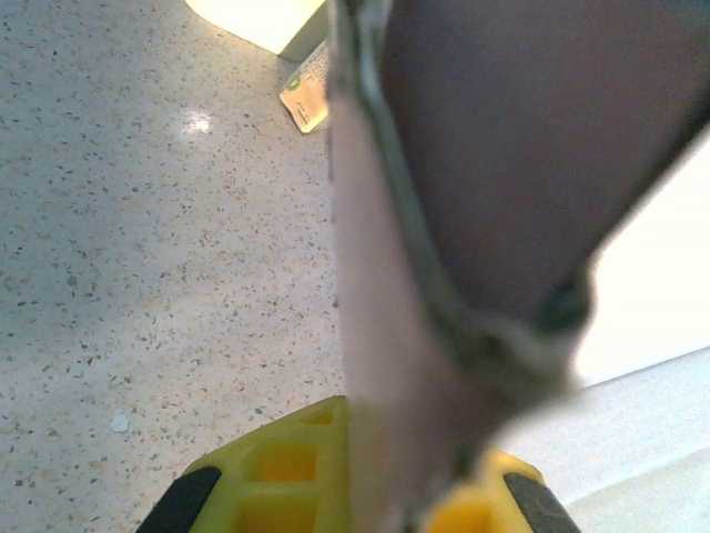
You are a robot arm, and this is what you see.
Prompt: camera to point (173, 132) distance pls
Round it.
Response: 27 cm.

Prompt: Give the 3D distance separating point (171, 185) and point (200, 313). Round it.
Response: 8 cm.

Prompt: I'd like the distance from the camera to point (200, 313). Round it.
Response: 24 cm.

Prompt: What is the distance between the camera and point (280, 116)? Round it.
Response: 34 cm.

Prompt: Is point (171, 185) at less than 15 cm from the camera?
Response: No.

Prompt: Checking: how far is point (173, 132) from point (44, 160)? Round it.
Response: 8 cm.

